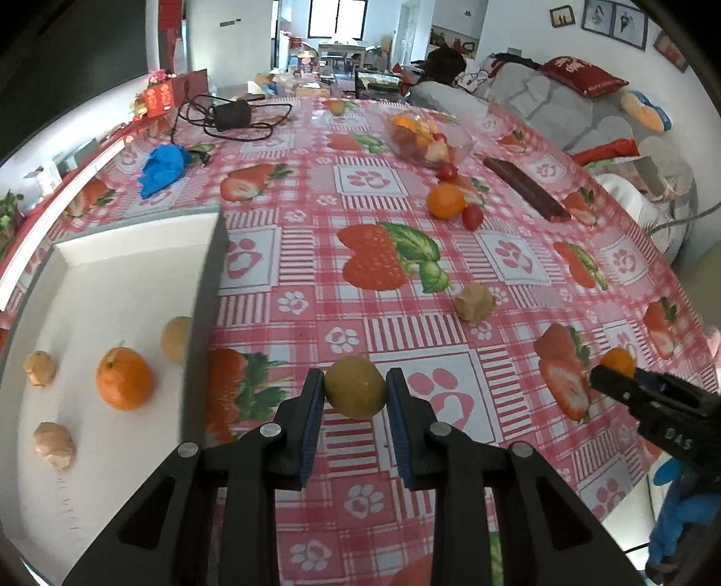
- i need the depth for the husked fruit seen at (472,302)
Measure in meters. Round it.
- Maybe 0.17 meters.
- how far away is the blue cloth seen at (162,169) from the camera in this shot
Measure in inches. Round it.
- About 10 inches from the camera.
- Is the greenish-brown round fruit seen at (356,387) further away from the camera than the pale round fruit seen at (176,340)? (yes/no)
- No
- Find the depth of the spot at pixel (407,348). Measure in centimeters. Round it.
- Roughly 17 centimeters.
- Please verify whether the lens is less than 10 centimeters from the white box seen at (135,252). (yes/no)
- No
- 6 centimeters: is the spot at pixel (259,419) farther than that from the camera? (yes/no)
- Yes
